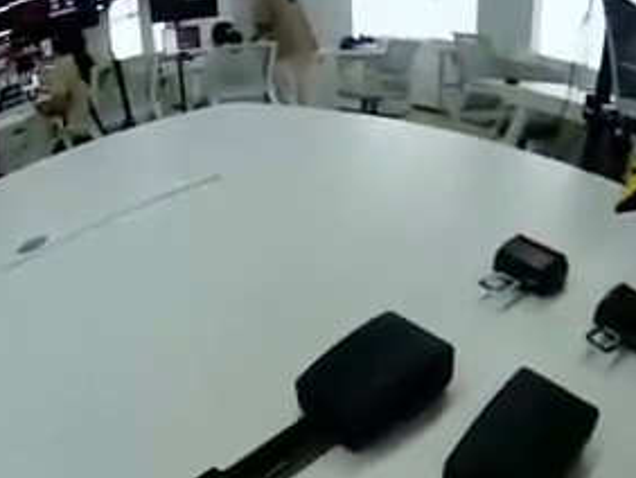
Query: What's nearer the camera in this picture, the surface at <321, 208> or the surface at <210, 134>?
Result: the surface at <321, 208>
Query: What's the camera's distance to the surface at <258, 341>?
Result: 28.8cm
Query: The surface at <398, 294> is it farther from camera than the surface at <537, 443>?
Result: yep
Query: Does the surface at <623, 52> appear deeper in the image than the surface at <359, 319>?
Result: yep
Query: Distance, the surface at <258, 341> to the surface at <537, 443>?
Result: 17.5cm
Query: Please estimate how far the surface at <210, 134> lies from the surface at <321, 208>.
Result: 41.5cm
